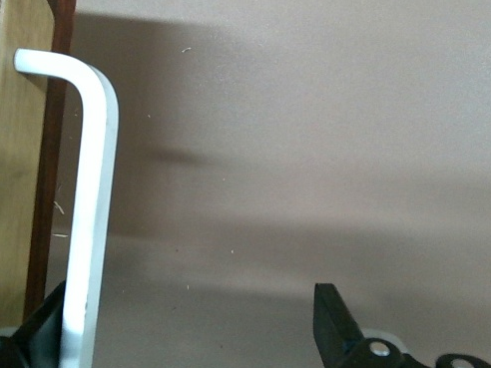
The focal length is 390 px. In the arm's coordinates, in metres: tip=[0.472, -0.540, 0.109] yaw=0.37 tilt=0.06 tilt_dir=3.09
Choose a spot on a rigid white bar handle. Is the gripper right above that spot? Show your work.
Rigid white bar handle: at (99, 131)
Where the gripper would land: (220, 219)
Gap right in the picture ≈ -0.023 m
Gap up in the picture ≈ 0.070 m
Picture right, in the arm's axes = (cos(yaw), sin(yaw)) = (cos(0.37), sin(0.37)) = (0.932, 0.362)
Picture up, in the arm's axes = (-sin(yaw), cos(yaw)) = (-0.362, 0.932)
Move = gap right × picture right + gap up × picture up = -0.023 × (0.932, 0.362) + 0.070 × (-0.362, 0.932) = (-0.047, 0.057) m
New position = tip + move = (0.472, -0.540) + (-0.047, 0.057) = (0.425, -0.483) m
Distance to move = √((-0.047)² + 0.057²) = 0.074 m
Lined up (within 0.02 m)? 0.074 ≥ 0.02, so no
